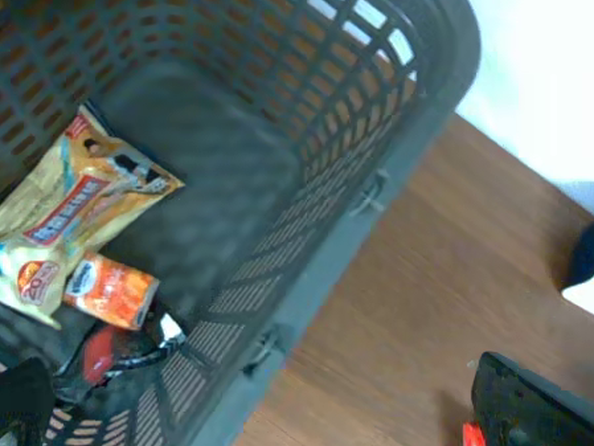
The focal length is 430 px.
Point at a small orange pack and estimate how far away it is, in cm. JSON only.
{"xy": [113, 293], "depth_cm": 37.3}
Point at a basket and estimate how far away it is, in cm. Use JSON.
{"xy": [397, 187], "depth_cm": 23.4}
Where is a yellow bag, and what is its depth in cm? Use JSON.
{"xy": [54, 226], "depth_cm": 37.8}
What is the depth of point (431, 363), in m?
0.51
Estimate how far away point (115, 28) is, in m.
0.39
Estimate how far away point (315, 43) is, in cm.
36.4
